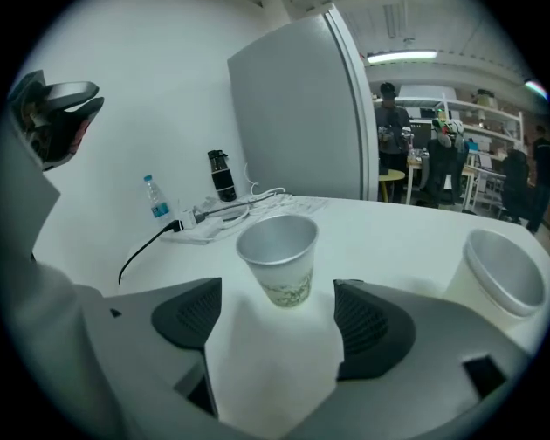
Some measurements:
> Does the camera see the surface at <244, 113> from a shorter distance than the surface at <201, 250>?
No
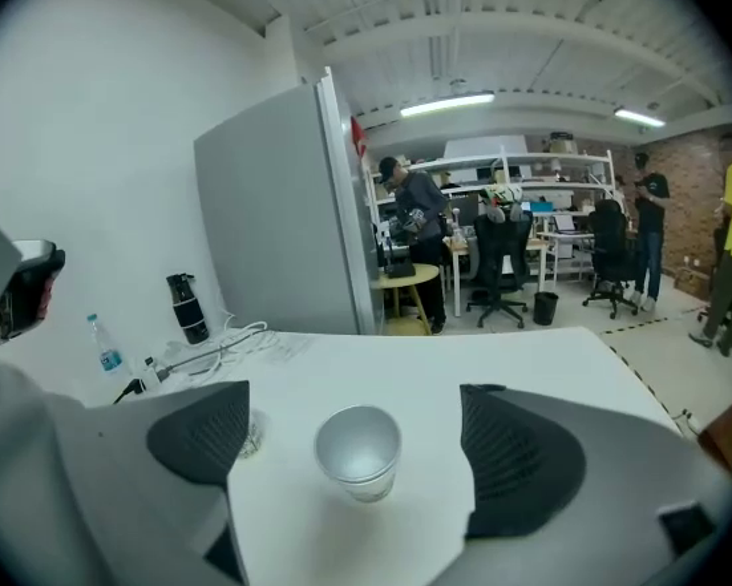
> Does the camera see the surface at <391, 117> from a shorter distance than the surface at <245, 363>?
No
